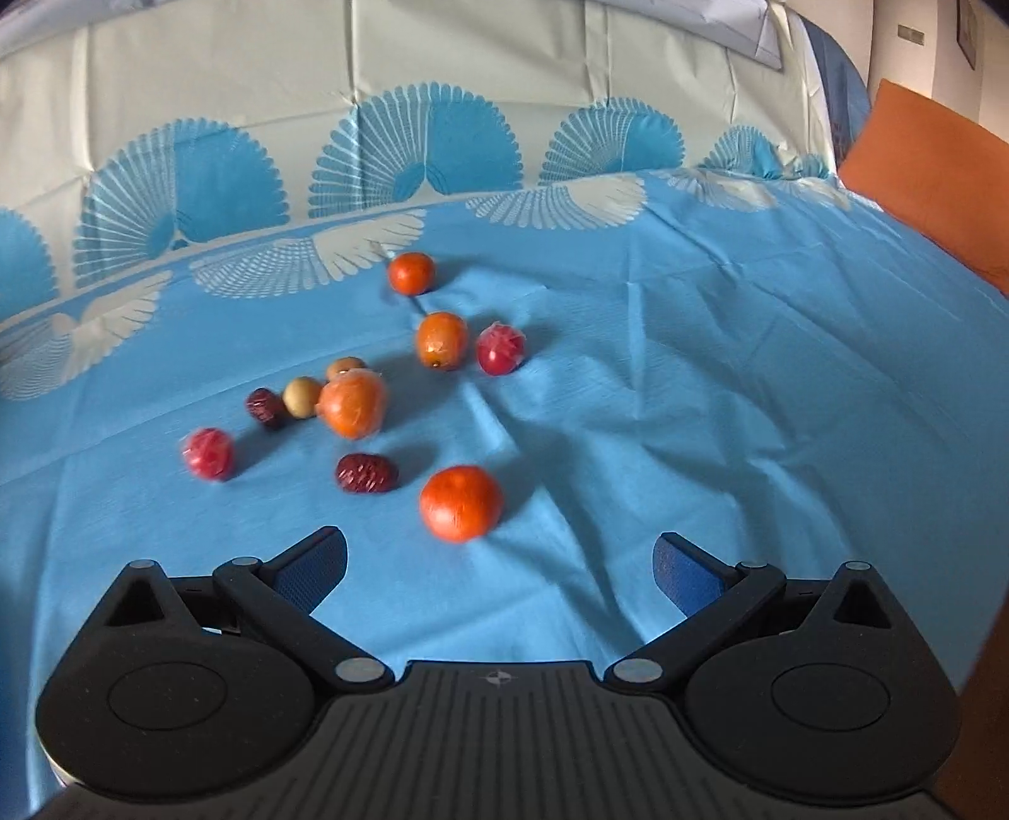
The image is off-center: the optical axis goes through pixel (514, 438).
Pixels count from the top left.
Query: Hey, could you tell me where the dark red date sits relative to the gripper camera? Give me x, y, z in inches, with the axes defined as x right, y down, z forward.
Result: [-2.6, 1.0, 8.9]
